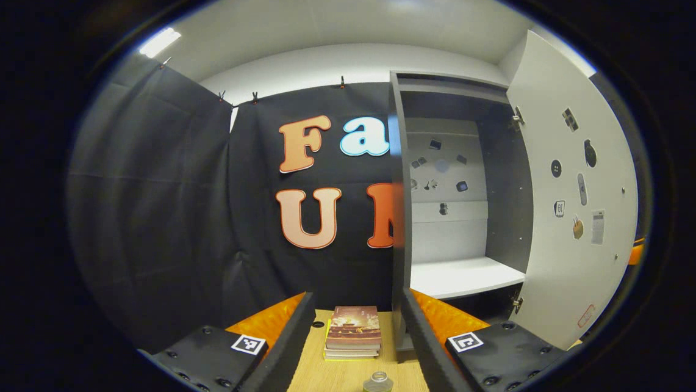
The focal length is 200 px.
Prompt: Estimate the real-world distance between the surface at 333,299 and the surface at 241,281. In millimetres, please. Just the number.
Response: 501

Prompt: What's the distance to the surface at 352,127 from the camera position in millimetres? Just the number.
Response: 916

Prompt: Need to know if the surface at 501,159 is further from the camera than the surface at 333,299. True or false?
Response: false

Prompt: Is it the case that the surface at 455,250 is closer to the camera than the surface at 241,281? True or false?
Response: true

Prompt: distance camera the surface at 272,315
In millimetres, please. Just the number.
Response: 96

